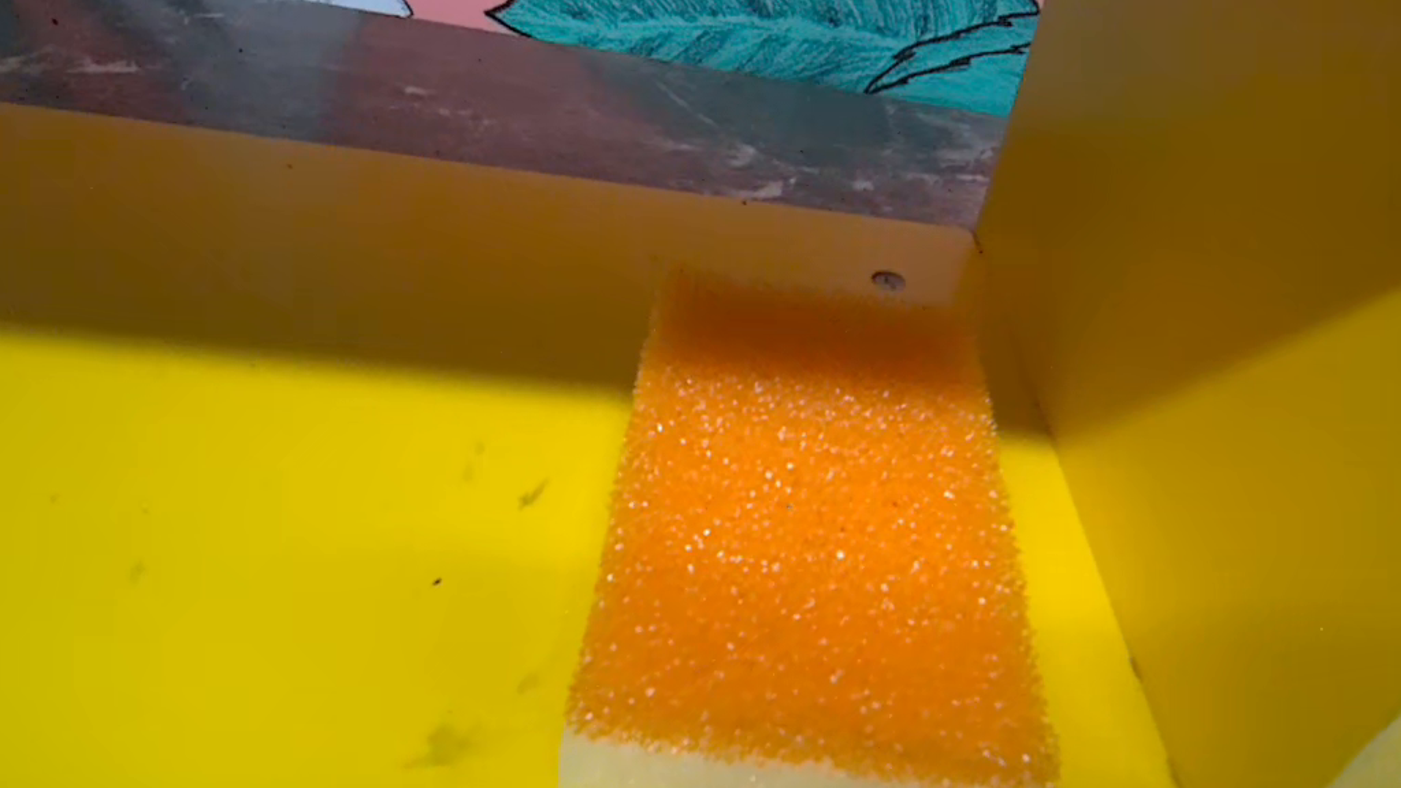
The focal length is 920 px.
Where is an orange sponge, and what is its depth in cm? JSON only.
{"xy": [806, 680], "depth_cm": 13.2}
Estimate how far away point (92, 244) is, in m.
0.212
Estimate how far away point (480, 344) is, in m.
0.206
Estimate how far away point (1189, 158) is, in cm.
16.4
